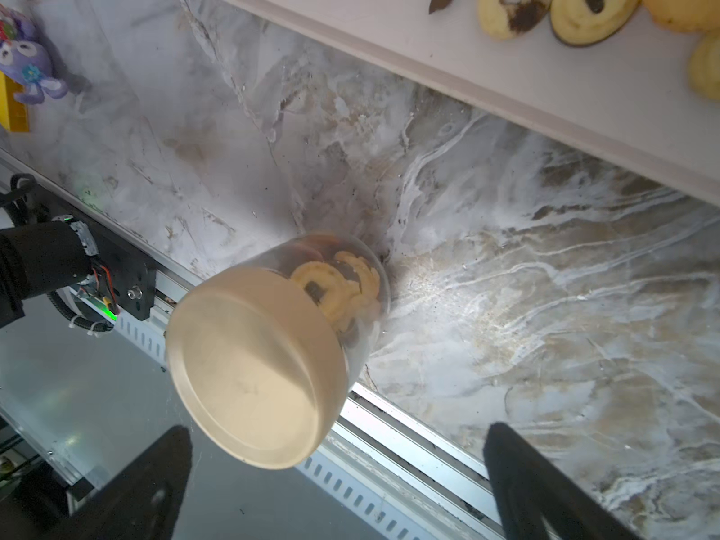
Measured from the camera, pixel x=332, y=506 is 29.2 centimetres away.
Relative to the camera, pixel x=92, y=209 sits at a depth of 29.2 centimetres.
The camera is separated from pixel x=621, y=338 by 17.3 centimetres.
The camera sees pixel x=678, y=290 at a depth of 15.9 centimetres.
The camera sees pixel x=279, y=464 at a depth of 12.2 centimetres.
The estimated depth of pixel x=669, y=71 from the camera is 13.6 centimetres.
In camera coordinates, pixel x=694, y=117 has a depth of 13.7 centimetres.
